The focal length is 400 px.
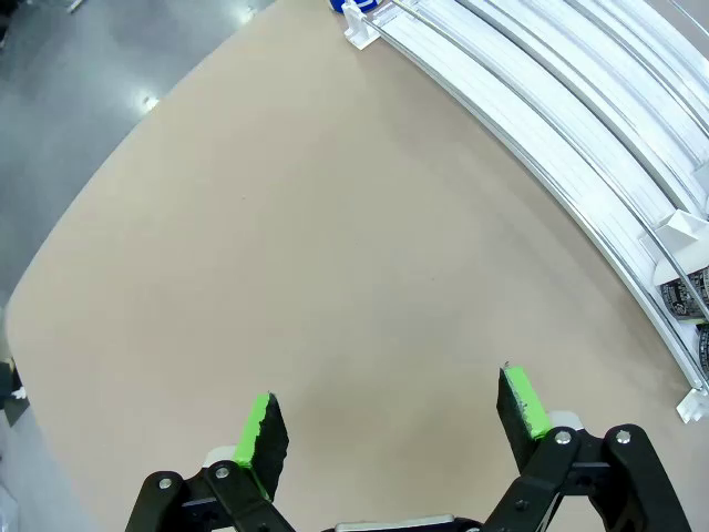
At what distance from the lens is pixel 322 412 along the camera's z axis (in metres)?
0.248

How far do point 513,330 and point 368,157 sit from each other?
14.5 centimetres

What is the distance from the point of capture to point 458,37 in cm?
25.0

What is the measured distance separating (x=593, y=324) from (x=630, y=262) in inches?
1.83

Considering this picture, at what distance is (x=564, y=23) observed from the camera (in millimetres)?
236

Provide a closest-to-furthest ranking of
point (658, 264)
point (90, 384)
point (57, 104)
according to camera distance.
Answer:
point (658, 264), point (90, 384), point (57, 104)

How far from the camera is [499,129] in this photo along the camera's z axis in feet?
0.788

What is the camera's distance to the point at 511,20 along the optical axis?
0.802 ft

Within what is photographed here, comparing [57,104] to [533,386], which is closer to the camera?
[533,386]

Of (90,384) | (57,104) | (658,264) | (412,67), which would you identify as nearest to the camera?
(658,264)

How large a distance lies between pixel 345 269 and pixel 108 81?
5.998 feet

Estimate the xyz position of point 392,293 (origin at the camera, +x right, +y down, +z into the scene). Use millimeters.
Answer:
(24, 14, 248)

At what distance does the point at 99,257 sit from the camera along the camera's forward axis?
0.302 m

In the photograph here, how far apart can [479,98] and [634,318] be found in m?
0.178

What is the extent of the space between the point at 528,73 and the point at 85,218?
38.6 centimetres

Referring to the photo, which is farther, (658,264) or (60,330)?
(60,330)

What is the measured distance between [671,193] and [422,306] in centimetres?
19.2

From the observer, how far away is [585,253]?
0.735 ft

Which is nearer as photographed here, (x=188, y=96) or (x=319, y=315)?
(x=319, y=315)

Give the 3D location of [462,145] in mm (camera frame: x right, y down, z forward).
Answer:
(71, -82, 247)

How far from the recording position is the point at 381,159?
0.258 m

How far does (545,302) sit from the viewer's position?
0.745ft

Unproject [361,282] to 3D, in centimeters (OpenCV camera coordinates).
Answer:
(0.5, 0.7, 25.2)
